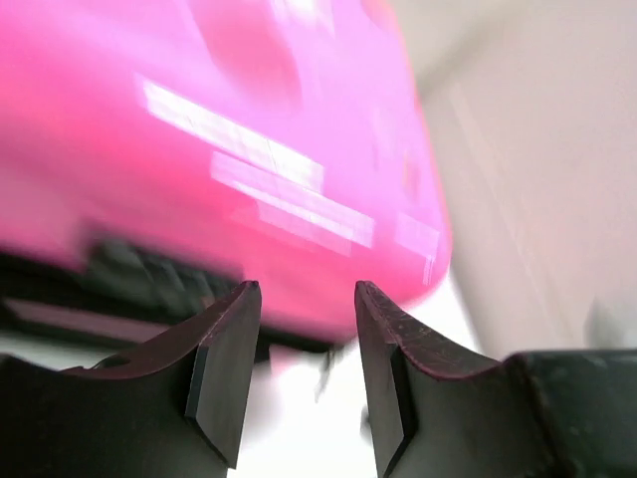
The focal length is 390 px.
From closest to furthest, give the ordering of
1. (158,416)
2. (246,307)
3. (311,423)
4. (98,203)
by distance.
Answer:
(158,416)
(246,307)
(98,203)
(311,423)

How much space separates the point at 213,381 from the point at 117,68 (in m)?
0.140

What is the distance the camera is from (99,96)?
0.155 metres

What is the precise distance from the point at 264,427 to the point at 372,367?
326mm

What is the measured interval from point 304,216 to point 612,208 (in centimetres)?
67.1

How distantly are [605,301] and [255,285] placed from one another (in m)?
0.716

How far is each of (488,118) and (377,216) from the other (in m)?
0.713

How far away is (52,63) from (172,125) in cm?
4.7

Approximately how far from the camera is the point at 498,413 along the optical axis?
1.50 inches

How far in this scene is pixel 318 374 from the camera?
46.0cm

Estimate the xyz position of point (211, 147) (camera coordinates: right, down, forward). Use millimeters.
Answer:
(-51, -45, 182)

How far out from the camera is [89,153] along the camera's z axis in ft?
0.518

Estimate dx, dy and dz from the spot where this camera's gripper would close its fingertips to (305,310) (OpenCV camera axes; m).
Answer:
(-0.005, 0.028, 0.112)

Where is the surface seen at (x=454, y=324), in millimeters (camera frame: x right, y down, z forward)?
(256, 153, 748)

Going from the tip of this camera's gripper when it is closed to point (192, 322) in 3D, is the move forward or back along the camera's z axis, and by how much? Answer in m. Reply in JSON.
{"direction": "back", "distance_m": 0.050}

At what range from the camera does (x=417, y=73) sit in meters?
0.824

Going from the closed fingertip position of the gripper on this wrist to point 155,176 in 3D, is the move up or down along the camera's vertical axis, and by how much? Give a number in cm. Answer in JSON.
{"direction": "up", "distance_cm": 4.6}

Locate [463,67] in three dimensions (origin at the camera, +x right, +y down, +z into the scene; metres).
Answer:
(0.310, -0.387, 0.843)

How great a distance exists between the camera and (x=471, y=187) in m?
0.843

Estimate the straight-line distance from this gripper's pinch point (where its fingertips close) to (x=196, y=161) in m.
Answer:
0.080

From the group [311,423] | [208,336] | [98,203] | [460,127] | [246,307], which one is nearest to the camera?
[208,336]

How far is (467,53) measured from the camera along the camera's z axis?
0.811 meters

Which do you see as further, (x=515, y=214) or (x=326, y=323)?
(x=515, y=214)

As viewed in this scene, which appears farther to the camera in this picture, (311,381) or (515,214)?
(515,214)

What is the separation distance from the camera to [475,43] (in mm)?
793

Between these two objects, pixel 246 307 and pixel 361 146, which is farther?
pixel 361 146

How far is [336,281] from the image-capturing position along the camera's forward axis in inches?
9.56
